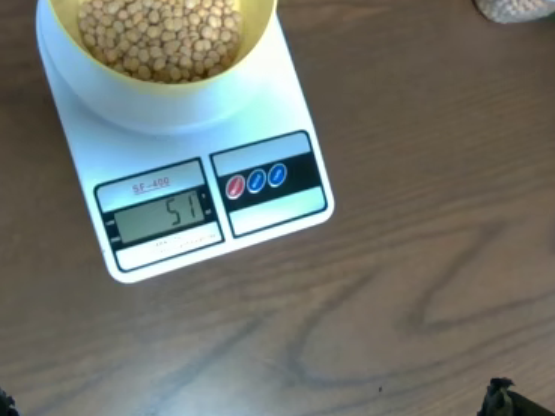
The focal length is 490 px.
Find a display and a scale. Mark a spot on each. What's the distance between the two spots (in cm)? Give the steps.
Display: at (145, 221), depth ≈ 29.9 cm
Scale: at (208, 191), depth ≈ 30.7 cm
Difference in the image plane ≈ 4.3 cm
Depth difference = 30.7 − 29.9 = 0.8 cm
Total distance = √(difference in the image plane² + depth difference²) = √(4.3² + 0.8²) = 4.4 cm
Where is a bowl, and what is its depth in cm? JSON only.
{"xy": [154, 108], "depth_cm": 26.3}
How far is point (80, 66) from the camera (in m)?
0.246
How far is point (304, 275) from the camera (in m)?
0.335
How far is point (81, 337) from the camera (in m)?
0.302
